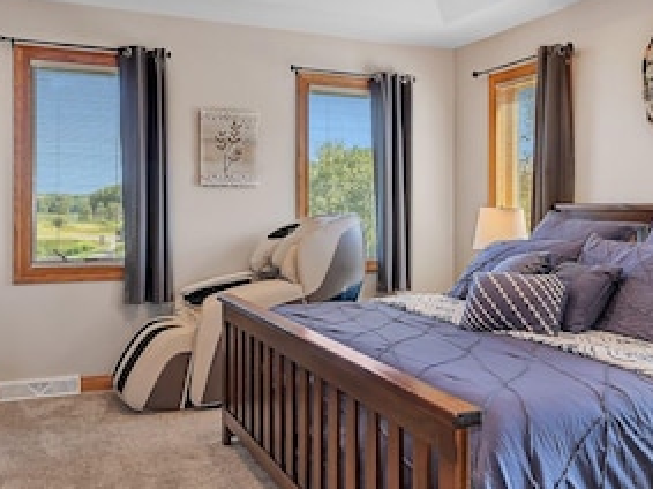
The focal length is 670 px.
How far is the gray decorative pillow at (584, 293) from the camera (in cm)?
260.0
